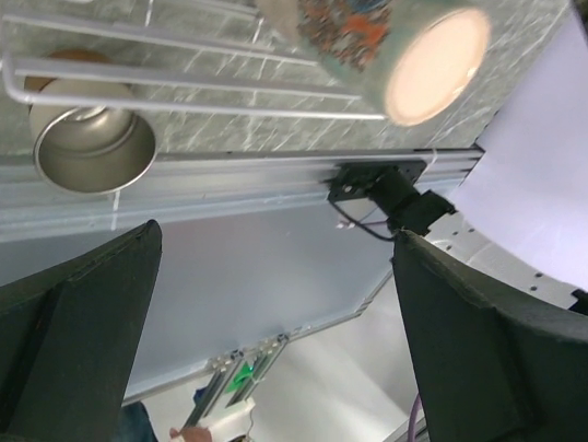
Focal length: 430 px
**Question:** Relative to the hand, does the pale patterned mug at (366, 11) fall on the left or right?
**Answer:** right

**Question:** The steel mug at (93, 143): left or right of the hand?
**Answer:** left

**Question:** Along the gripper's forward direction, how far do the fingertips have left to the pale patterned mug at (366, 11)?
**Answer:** approximately 0.134 meters

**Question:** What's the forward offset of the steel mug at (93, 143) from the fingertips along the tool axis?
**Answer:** approximately 0.154 meters

